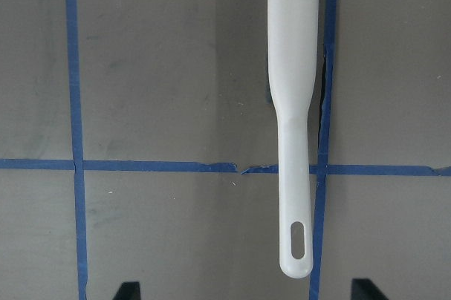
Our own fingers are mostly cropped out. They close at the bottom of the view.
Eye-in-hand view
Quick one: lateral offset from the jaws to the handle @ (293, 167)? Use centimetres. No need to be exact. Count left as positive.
-5
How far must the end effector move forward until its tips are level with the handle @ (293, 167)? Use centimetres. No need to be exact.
11
